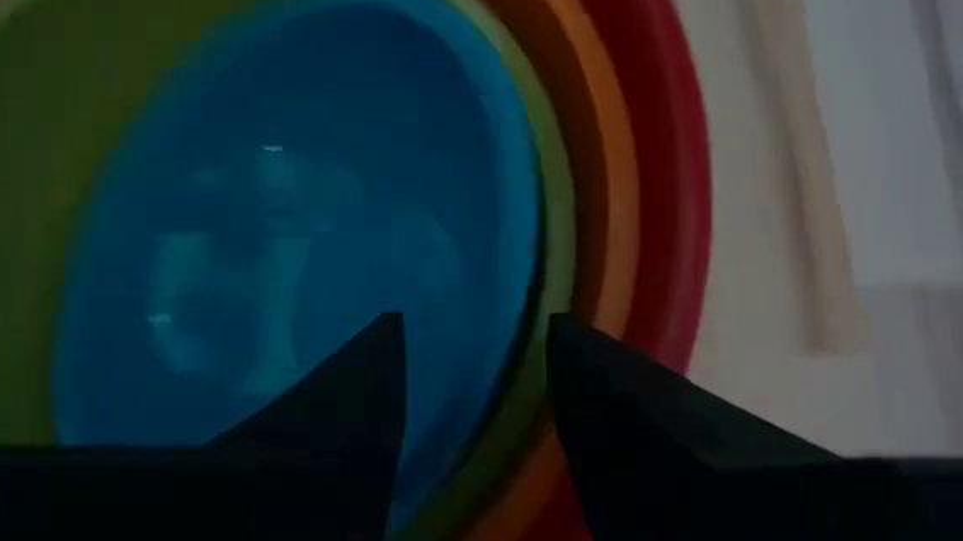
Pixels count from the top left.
Relative to the jaws, the side-to-side position of the green bowl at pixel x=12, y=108 is 0.137 meters to the left.
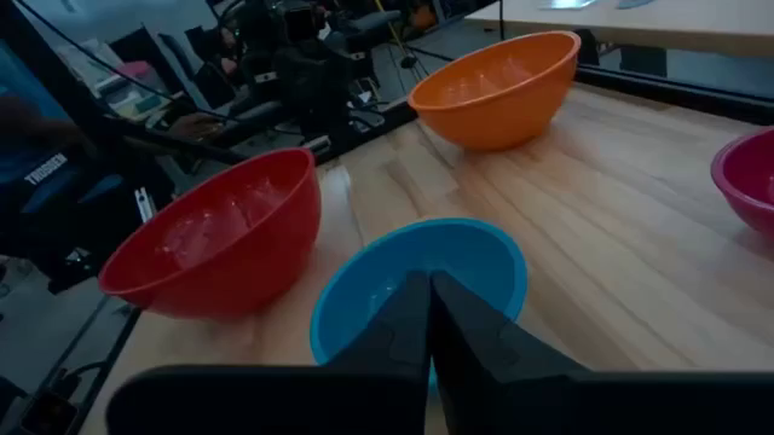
Relative to the jaws, the side-to-side position of the orange bowl at pixel x=487, y=100 is 0.099 meters to the right.
